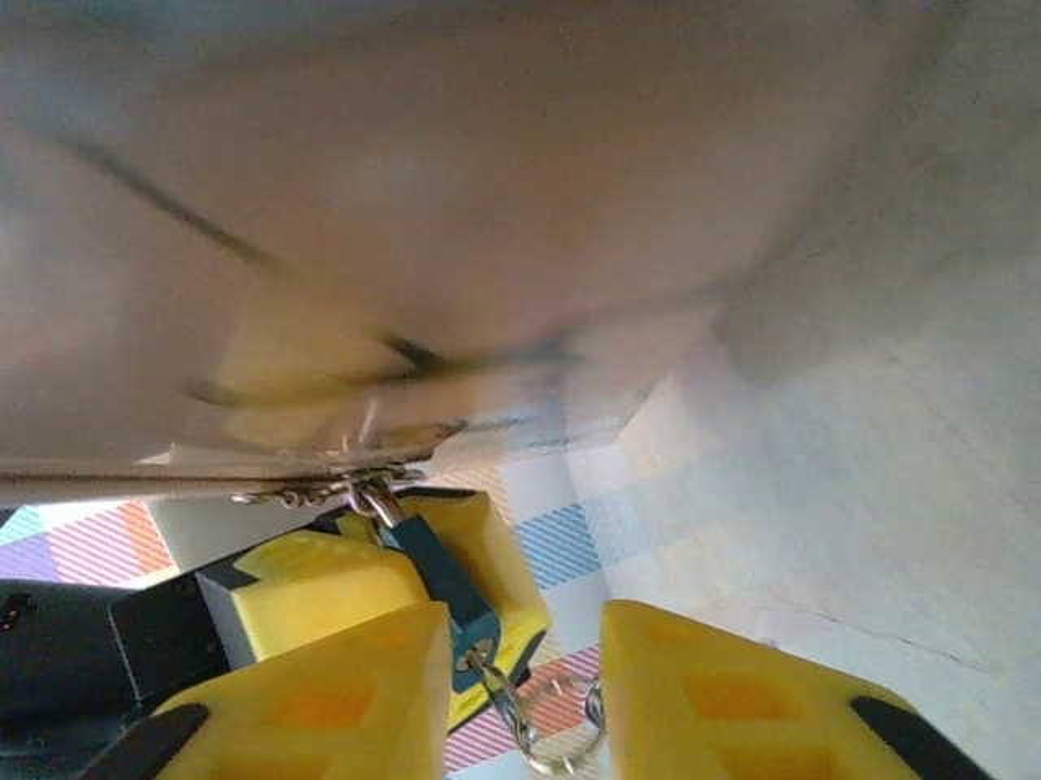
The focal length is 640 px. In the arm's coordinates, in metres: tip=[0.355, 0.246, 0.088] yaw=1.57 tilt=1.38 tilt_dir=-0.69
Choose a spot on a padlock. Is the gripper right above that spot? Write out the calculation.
Padlock: pixel (436, 572)
Where the gripper would land: (1005, 472)
Gap right in the image ≈ -0.012 m
Gap up in the image ≈ -0.017 m
Image right, in the arm's axes = (cos(yaw), sin(yaw)) = (cos(1.57), sin(1.57)) = (0.001, 1.000)
Image up, in the arm's axes = (-sin(yaw), cos(yaw)) = (-1.000, 0.001)
Move = gap right × image right + gap up × image up = -0.012 × (0.001, 1.000) + (-0.017) × (-1.000, 0.001) = (0.017, -0.012) m
Goal = tip + move = (0.355, 0.246) + (0.017, -0.012) = (0.372, 0.234) m
Length of the move = √(0.017² + (-0.012)²) = 0.021 m
Lined up (within 0.02 m)? 0.021 ≥ 0.02, so no
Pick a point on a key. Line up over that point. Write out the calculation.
Key: pixel (483, 658)
Where the gripper would land: (1005, 472)
Gap right in the image ≈ 0.005 m (measured parallel to the ground, though from here the point appears left of the landing spot)
Gap up in the image ≈ -0.029 m
Image right, in the arm's axes = (cos(yaw), sin(yaw)) = (cos(1.57), sin(1.57)) = (0.001, 1.000)
Image up, in the arm's axes = (-sin(yaw), cos(yaw)) = (-1.000, 0.001)
Move = gap right × image right + gap up × image up = 0.005 × (0.001, 1.000) + (-0.029) × (-1.000, 0.001) = (0.029, 0.005) m
Goal = tip + move = (0.355, 0.246) + (0.029, 0.005) = (0.384, 0.251) m
Length of the move = √(0.029² + 0.005²) = 0.029 m
Lined up to begin with (within 0.02 m)? 0.029 ≥ 0.02, so no
